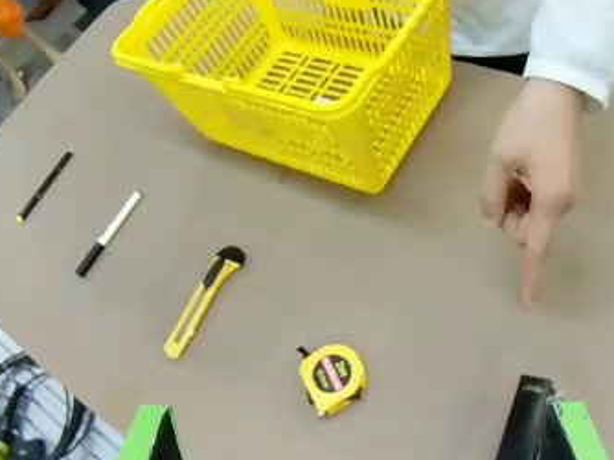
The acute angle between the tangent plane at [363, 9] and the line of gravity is 6 degrees.
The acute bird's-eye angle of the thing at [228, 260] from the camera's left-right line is 56 degrees.
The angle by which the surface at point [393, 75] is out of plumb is 15 degrees.
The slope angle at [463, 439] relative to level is 0 degrees.
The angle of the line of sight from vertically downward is 38 degrees.
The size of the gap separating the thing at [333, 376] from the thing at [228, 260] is 5.1 inches.
